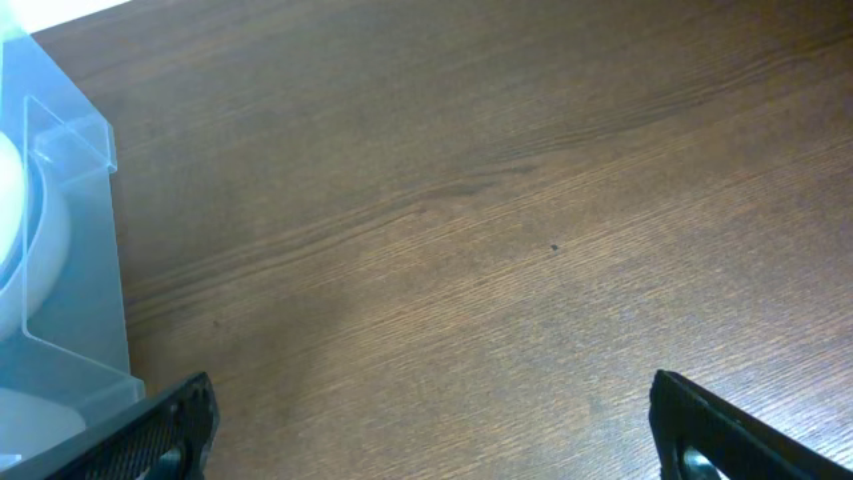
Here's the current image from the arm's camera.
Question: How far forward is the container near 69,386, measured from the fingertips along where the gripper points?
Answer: 14.2 centimeters

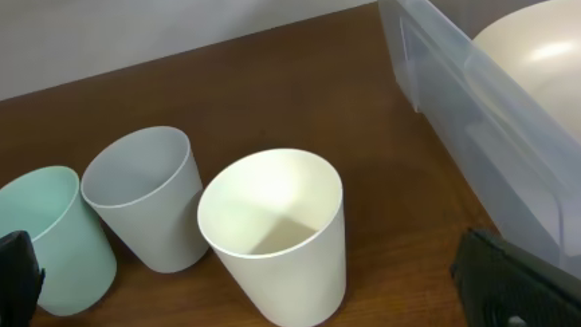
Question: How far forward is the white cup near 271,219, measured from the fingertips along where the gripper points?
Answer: 14.3 centimeters

